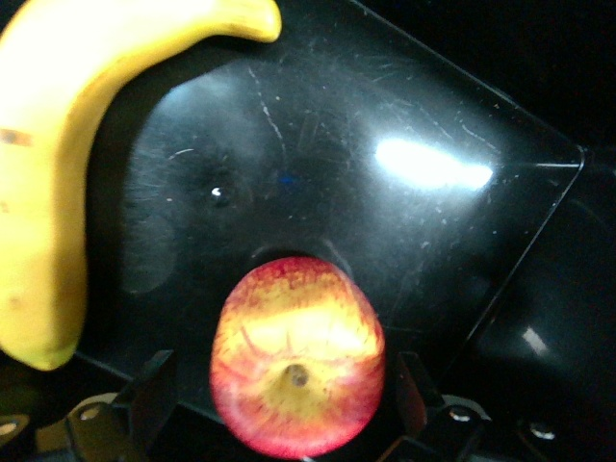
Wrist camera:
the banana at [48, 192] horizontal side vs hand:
left
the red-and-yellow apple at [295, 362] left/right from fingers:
right by 5 millimeters
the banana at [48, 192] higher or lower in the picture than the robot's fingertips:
higher
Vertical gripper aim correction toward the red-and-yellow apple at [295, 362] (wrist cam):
up
